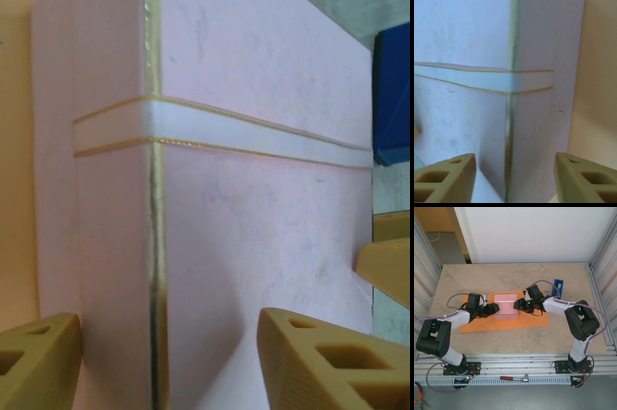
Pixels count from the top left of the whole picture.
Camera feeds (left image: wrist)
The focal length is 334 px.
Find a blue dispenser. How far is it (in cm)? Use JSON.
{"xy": [407, 94], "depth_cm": 35.2}
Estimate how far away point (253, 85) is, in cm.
9.8
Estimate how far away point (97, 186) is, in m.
0.085
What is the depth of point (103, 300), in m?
0.085
